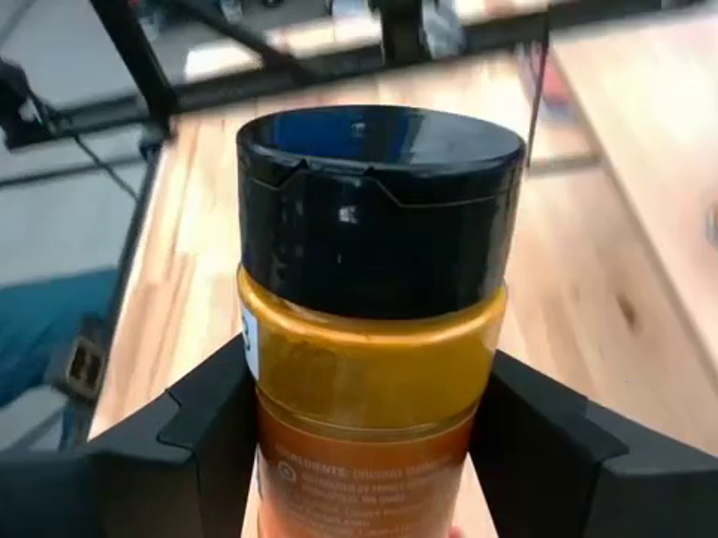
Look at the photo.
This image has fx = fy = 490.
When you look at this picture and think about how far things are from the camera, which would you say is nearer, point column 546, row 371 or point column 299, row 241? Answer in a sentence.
Of point column 299, row 241 and point column 546, row 371, the one nearer the lens is point column 299, row 241.
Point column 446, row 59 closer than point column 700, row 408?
Nope
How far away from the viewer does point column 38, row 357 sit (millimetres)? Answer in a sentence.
Looking through the camera, point column 38, row 357 is about 673 millimetres away.
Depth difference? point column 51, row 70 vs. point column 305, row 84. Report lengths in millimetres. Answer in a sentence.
The depth gap between point column 305, row 84 and the farther point column 51, row 70 is 1681 millimetres.
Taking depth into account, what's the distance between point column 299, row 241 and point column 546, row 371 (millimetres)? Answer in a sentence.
Going straight from point column 299, row 241 to point column 546, row 371 covers 401 millimetres.
